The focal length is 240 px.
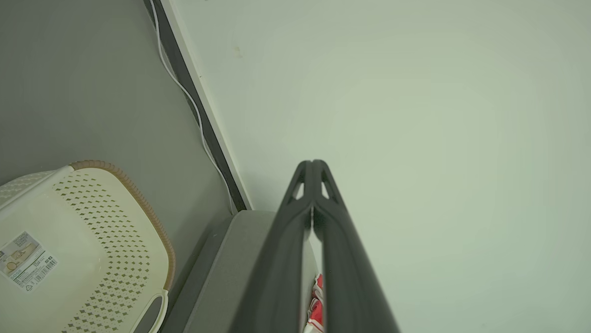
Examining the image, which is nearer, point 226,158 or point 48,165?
point 48,165

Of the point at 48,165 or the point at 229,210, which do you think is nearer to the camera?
the point at 48,165

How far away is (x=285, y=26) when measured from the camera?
537 mm

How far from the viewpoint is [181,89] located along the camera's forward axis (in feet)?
2.209

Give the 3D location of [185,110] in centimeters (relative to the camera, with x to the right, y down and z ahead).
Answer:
(-31.3, -16.0, 69.2)

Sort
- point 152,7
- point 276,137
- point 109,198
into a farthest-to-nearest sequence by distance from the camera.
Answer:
point 276,137
point 152,7
point 109,198

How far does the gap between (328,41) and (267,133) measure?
11.78 inches

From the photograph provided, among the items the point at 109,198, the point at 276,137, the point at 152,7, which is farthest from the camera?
the point at 276,137

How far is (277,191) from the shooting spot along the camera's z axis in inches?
33.13

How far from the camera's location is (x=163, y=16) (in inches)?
21.88

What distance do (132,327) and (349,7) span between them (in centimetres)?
70.5

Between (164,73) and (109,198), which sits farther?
(164,73)

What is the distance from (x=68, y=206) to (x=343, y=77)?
585 mm

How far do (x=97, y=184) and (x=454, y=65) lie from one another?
0.676 m

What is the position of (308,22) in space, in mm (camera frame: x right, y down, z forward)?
(29, -322, 522)

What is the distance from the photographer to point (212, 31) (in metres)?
0.569

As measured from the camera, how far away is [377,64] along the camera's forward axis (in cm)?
53.3

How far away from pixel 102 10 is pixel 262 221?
0.606m

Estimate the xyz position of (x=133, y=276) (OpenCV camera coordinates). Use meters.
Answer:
(-0.293, 0.200, 0.442)

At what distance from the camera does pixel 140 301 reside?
0.416 m

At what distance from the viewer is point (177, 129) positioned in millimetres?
663

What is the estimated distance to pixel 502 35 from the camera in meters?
0.430

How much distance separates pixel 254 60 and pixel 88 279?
56.7 centimetres
